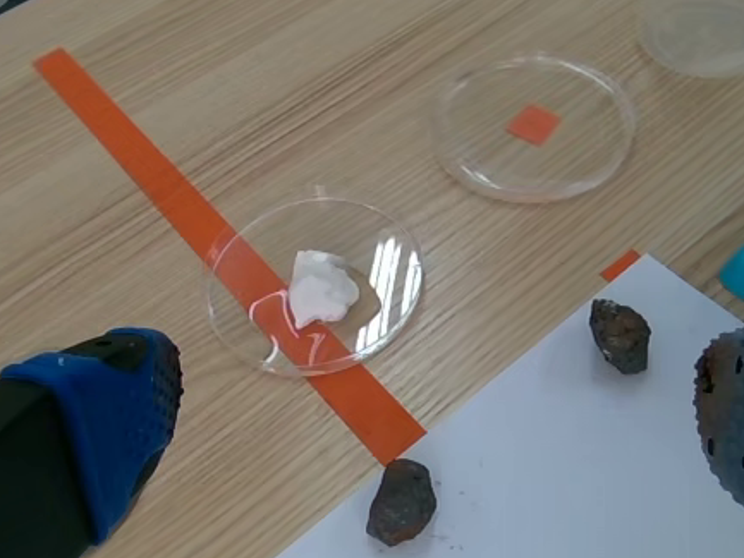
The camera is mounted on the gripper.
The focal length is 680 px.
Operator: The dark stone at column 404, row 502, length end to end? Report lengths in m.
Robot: My estimate is 0.028m.
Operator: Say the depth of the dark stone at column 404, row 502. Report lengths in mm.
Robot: That's 210mm.
